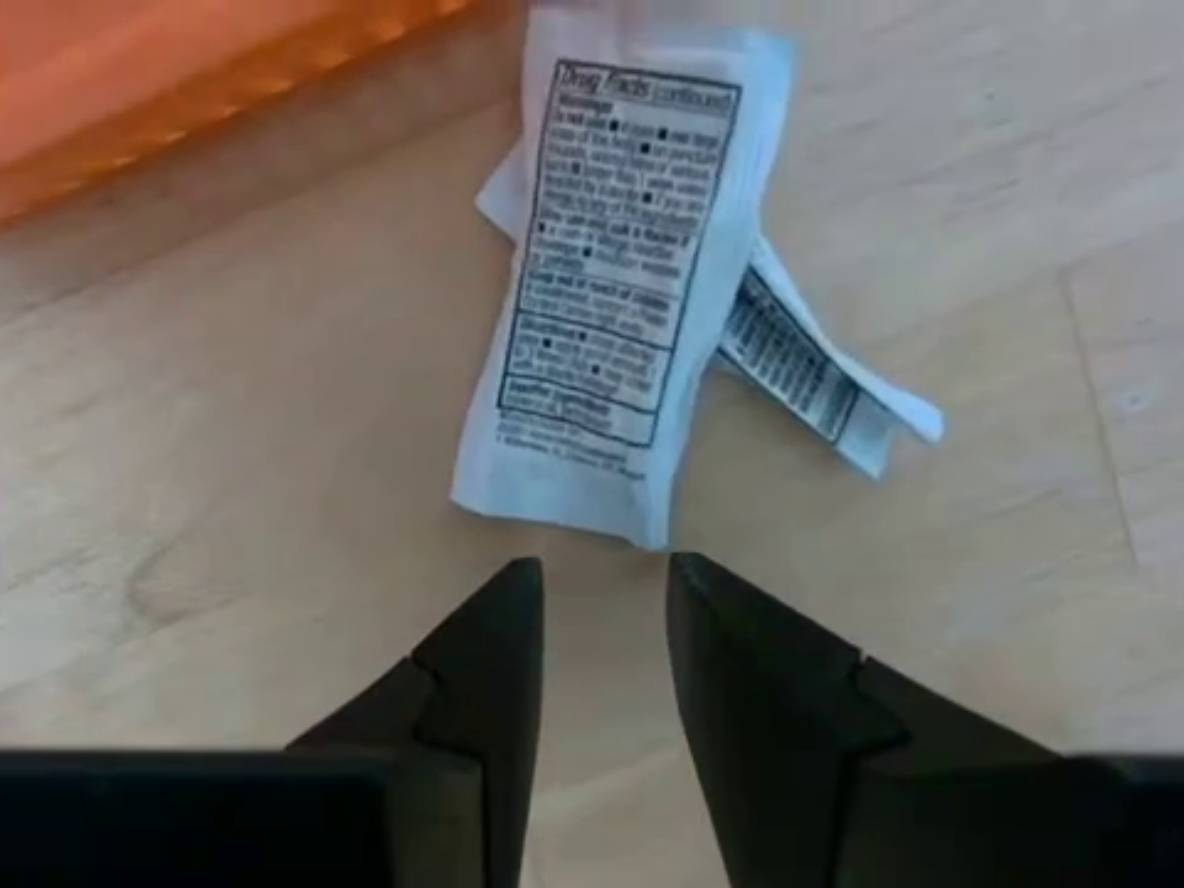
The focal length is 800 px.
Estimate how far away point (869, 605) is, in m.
0.116
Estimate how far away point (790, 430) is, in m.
0.110
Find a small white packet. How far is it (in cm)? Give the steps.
Pixel: (654, 99)
Endpoints: (516, 256), (734, 294)
Size in pixels = √((734 − 516)² + (294 − 256)²) = 221 px
Physical size ≈ 2.8 cm
Distance from the camera = focal length × physical size ÷ size in pixels = 800 × 2.8 ÷ 221 = 10.1 cm
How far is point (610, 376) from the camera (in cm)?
10.2
